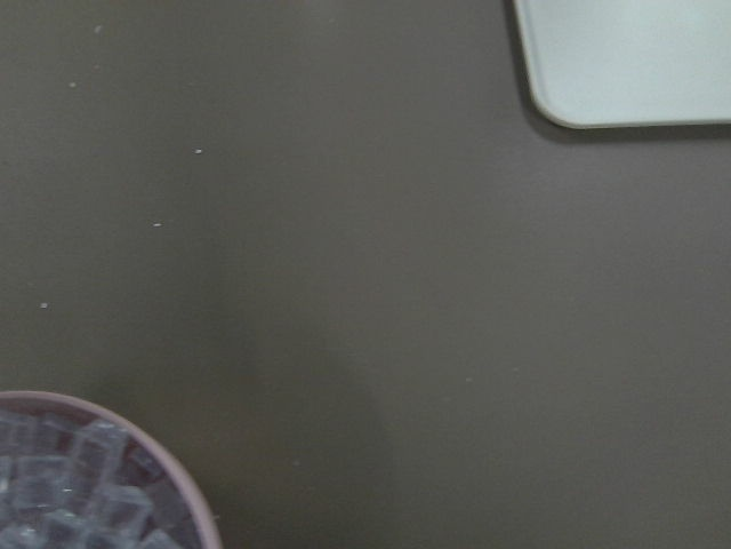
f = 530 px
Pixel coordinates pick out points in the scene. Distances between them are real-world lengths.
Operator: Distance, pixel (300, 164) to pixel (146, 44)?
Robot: 16.7 cm
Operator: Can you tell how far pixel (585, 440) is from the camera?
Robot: 34.4 cm
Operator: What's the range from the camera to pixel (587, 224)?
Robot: 38.7 cm
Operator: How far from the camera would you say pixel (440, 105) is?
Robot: 41.4 cm
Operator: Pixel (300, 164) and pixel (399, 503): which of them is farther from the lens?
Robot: pixel (300, 164)
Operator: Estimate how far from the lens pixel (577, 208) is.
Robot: 39.1 cm
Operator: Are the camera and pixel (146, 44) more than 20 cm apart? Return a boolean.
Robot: true
